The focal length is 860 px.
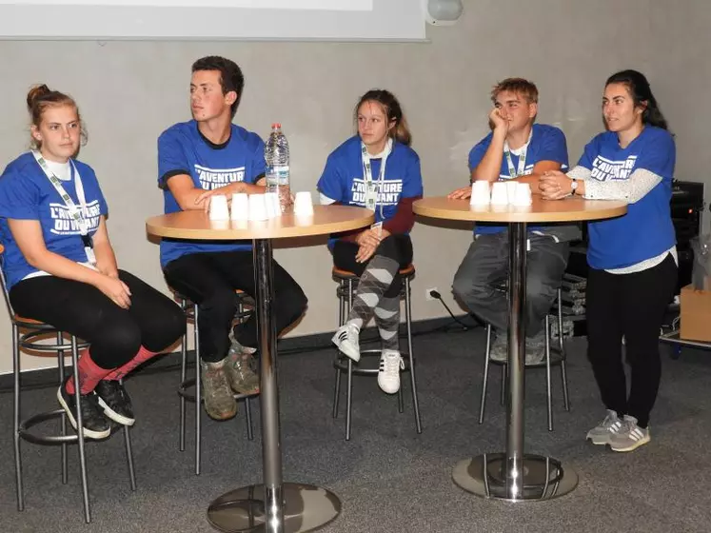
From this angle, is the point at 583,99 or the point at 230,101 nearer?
the point at 230,101

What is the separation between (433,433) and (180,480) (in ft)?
3.18

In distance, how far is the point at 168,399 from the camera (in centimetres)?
374

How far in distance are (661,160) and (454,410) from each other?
4.25ft

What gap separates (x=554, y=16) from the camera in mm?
4848

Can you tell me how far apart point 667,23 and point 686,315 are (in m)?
2.04

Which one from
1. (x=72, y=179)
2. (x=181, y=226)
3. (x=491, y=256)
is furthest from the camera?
(x=491, y=256)

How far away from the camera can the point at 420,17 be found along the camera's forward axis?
14.6 feet

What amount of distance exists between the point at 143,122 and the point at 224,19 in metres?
0.61

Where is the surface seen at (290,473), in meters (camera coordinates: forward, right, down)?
(2.94, -0.22, 0.71)

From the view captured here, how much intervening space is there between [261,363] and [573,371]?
2.00 m

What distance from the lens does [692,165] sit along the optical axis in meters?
5.10

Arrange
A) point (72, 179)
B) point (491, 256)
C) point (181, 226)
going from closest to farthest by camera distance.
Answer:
point (181, 226) → point (72, 179) → point (491, 256)

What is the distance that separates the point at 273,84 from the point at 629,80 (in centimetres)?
183

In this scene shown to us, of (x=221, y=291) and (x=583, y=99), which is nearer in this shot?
(x=221, y=291)

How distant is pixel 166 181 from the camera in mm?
3076

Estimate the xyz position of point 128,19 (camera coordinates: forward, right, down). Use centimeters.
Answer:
(381, -101, -110)

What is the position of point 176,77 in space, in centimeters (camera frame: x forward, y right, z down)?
(399, -83, -88)

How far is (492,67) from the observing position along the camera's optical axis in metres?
4.71

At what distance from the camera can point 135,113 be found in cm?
394

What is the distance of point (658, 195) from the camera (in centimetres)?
298

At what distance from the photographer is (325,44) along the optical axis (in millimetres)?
4277

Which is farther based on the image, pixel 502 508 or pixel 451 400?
pixel 451 400
